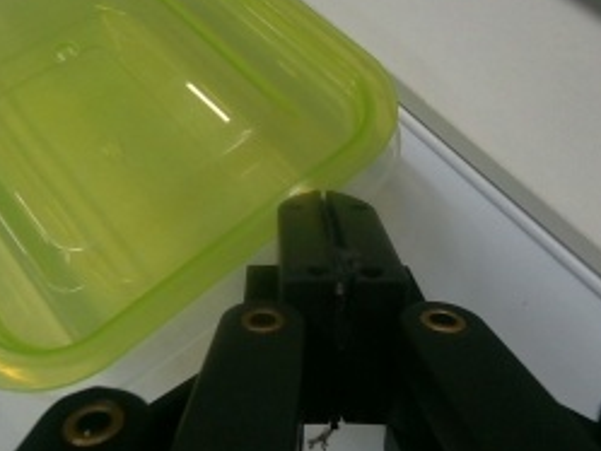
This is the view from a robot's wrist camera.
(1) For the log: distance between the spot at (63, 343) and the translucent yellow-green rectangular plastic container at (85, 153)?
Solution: 6.4 cm
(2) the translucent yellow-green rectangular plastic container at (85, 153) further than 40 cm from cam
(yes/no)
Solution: no
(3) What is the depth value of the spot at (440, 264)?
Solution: 16.0 cm
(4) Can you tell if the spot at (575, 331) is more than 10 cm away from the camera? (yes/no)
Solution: yes
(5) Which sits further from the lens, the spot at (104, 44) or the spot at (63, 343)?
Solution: the spot at (104, 44)
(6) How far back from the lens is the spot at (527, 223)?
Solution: 16.5 cm
